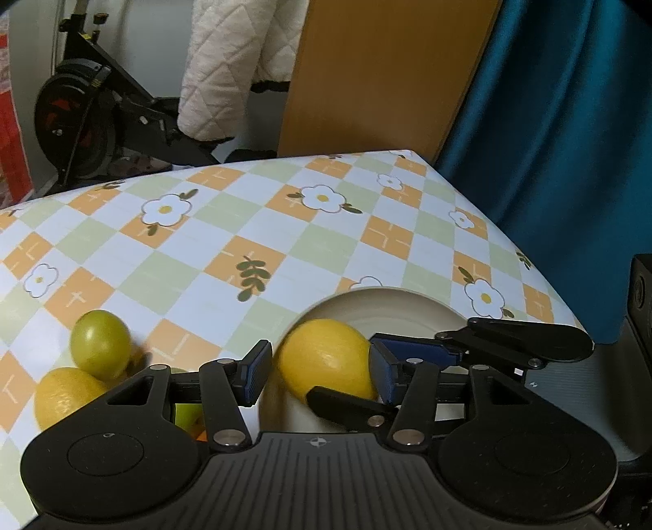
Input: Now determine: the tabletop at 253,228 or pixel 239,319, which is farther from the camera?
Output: The tabletop at 253,228.
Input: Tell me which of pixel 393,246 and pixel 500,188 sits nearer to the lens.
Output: Pixel 393,246.
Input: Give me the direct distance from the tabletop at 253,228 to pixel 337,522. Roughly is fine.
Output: 11 inches.
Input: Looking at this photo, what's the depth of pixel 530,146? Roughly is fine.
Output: 16 inches.
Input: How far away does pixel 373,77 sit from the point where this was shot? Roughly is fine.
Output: 17 inches.
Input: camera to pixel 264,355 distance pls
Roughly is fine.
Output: 5 inches.
